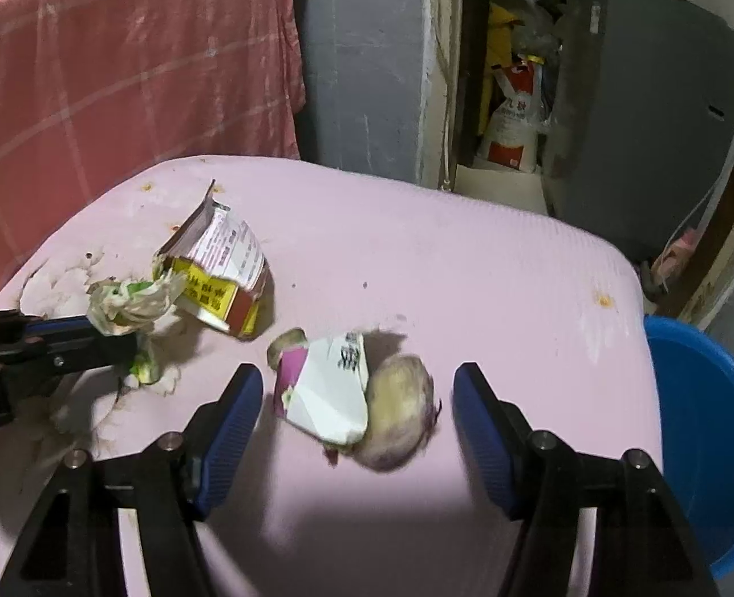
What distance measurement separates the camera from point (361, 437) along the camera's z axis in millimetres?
107

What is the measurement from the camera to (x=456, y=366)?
139 millimetres

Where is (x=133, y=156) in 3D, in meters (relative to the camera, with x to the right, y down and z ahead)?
(-0.257, -0.154, 0.300)

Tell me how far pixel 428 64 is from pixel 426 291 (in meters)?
0.499

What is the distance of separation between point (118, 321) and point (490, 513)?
15.4 centimetres

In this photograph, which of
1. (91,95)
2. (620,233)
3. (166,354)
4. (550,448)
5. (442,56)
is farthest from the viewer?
(620,233)

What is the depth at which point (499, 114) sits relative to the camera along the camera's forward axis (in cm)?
123.1

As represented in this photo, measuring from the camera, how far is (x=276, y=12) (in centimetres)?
38.2

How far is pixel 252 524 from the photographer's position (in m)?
0.093

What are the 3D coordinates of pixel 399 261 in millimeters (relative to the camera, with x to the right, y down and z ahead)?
(18, -20, 188)

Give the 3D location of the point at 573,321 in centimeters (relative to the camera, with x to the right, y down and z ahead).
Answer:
(10.1, 1.2, 15.0)

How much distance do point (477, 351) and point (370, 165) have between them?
59.0 centimetres

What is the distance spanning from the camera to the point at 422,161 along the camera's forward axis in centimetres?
62.2

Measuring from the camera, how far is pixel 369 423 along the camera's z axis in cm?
11.0

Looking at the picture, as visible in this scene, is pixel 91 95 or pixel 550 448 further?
pixel 91 95

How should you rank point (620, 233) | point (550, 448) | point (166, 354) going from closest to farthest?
point (550, 448) < point (166, 354) < point (620, 233)

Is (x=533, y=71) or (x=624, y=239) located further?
(x=533, y=71)

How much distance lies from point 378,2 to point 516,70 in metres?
0.980

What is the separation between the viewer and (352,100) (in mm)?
571

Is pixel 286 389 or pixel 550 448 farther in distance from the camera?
pixel 286 389

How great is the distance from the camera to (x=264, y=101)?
450 mm

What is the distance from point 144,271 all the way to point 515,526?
22.9 cm
